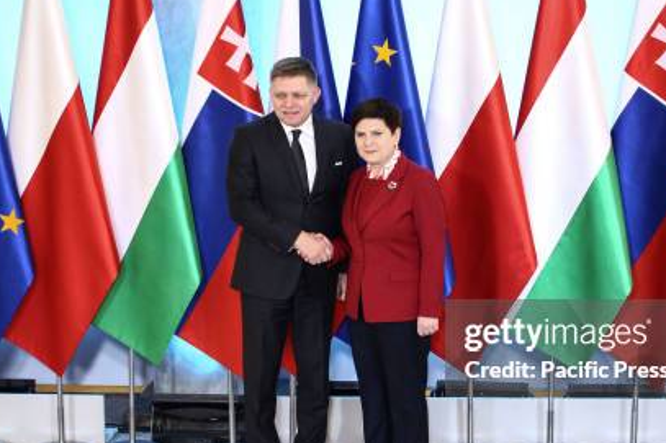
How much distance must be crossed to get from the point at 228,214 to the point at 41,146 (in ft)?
2.38

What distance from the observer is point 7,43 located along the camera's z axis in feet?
17.0

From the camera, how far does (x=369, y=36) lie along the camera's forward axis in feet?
15.0

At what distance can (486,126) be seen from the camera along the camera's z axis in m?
4.51

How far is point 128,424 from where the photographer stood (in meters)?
5.04

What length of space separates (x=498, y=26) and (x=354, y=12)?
1.93ft

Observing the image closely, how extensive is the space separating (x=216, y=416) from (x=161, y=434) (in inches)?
9.2

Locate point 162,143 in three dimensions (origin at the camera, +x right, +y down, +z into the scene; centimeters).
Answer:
(-62, -29, 457)

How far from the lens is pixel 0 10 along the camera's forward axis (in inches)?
203

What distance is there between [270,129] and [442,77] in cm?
78

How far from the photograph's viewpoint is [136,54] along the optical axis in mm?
4576

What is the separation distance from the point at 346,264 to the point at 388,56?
33.2 inches

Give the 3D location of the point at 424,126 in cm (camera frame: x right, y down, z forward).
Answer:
(34, -35, 458)

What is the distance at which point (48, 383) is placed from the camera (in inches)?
210

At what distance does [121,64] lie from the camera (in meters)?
4.58

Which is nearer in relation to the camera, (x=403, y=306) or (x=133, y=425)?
(x=403, y=306)

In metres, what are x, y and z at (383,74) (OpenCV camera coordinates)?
(0.19, -0.54, 4.57)

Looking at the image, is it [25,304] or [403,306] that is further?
[25,304]

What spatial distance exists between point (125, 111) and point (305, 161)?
0.86 meters

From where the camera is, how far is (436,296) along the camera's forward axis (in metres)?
3.89

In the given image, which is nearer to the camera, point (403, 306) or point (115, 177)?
point (403, 306)
